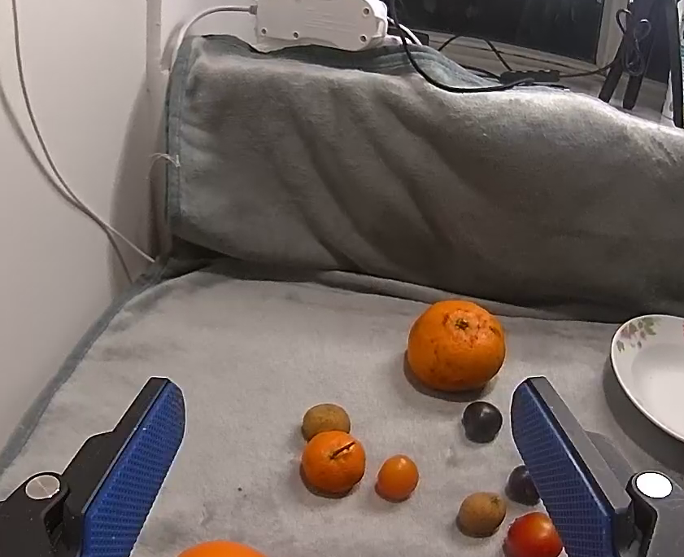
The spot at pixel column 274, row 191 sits 44.2 cm from the camera.
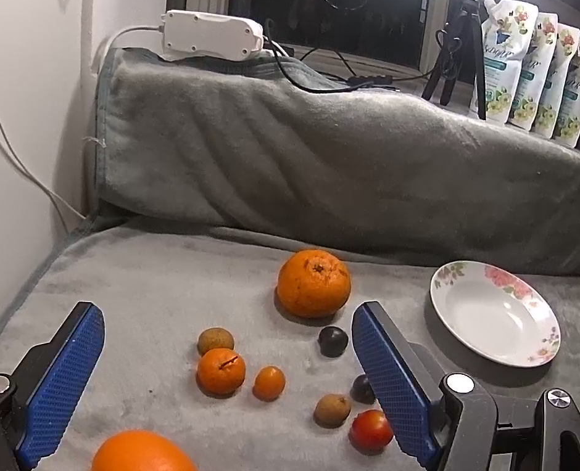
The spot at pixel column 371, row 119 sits 39.5 cm from the camera.
